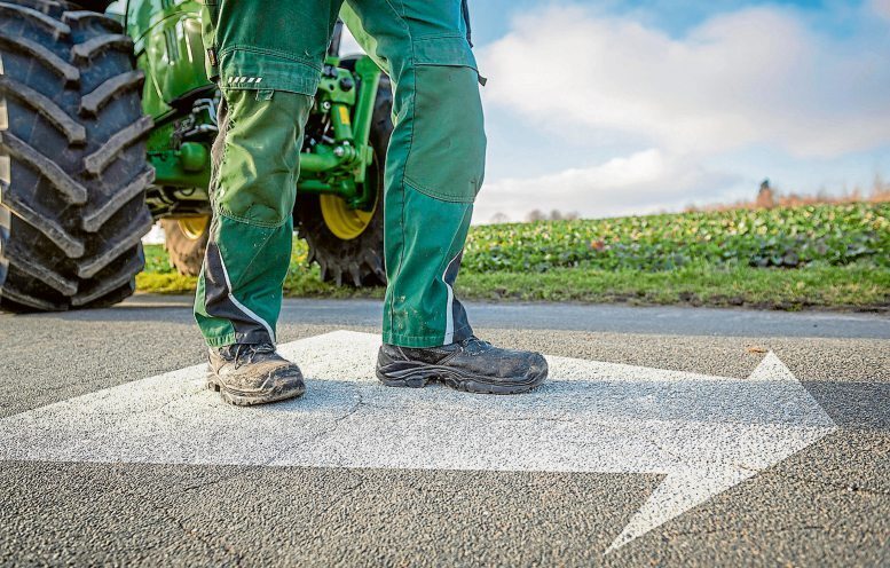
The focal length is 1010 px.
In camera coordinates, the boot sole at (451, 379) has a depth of 195 centimeters.
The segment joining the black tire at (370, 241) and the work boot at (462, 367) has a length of 195 centimeters.
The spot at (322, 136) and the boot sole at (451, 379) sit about 169 centimeters from each other.
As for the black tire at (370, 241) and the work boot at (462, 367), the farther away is the black tire.
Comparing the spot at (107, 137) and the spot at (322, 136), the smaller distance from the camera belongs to the spot at (107, 137).
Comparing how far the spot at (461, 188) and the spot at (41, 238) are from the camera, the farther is the spot at (41, 238).
